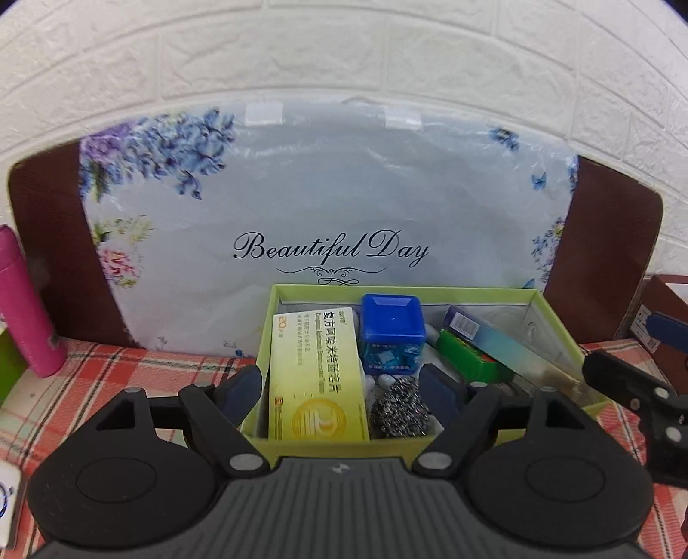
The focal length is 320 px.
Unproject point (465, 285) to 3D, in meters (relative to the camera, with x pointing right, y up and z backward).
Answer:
(0.118, 0.005, -0.289)

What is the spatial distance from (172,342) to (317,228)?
0.21 metres

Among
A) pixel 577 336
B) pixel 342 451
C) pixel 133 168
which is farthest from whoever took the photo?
pixel 577 336

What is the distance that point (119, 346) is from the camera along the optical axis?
32.2cm

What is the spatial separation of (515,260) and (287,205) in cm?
21.7

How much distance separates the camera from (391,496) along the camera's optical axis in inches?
1.99

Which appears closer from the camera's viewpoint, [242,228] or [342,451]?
[342,451]

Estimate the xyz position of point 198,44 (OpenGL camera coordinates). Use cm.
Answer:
(-11.2, 19.4, -17.7)

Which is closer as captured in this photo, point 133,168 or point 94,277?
point 133,168

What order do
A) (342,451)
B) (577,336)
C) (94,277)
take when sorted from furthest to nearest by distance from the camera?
(577,336), (94,277), (342,451)

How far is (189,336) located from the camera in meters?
0.32

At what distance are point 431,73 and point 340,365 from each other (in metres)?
0.23

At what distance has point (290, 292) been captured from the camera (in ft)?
0.93

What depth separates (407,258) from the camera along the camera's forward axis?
0.27m

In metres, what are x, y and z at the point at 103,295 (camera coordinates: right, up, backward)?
(-0.258, -0.005, -0.278)

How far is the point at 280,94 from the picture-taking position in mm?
208

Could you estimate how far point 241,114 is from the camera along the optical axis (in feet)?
0.66

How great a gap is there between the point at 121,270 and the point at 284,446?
0.24 meters

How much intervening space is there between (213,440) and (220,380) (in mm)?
248

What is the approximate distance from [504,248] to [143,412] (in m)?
0.29

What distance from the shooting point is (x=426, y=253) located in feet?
0.89

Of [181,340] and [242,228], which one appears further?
[181,340]

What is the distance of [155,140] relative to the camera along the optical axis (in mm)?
202
